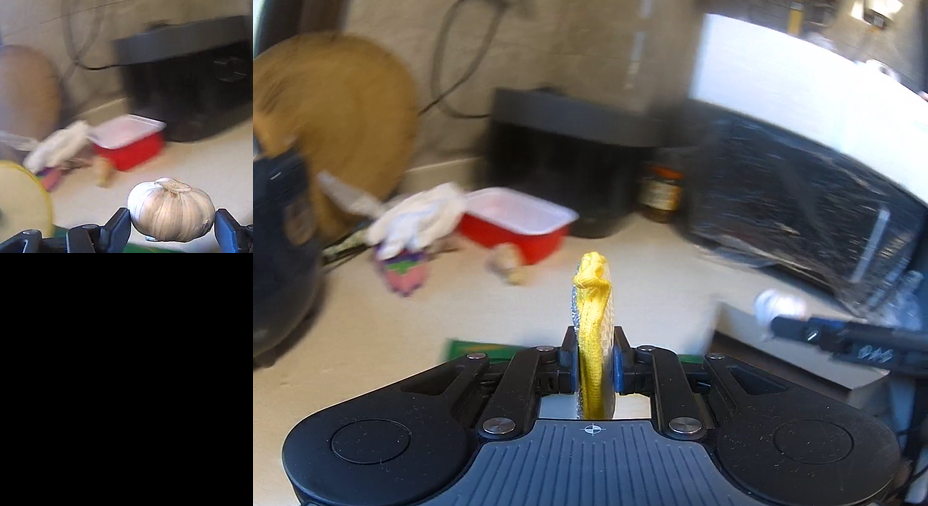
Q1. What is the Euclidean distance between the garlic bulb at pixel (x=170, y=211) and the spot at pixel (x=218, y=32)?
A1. Approximately 0.404 m.

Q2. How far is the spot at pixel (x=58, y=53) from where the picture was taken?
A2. The spot at pixel (x=58, y=53) sits about 0.715 m away.

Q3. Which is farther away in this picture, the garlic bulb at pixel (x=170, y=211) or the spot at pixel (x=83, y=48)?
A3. My answer is the spot at pixel (x=83, y=48).

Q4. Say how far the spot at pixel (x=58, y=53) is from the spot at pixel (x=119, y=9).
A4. I'd say 0.218 m.

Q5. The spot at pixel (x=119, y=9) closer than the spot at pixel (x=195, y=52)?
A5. no

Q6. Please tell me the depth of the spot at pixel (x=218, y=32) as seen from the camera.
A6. Approximately 0.433 m.

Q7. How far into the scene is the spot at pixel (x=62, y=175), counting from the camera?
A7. Roughly 0.531 m from the viewpoint.

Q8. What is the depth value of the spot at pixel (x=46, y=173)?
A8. Somewhere near 0.497 m.

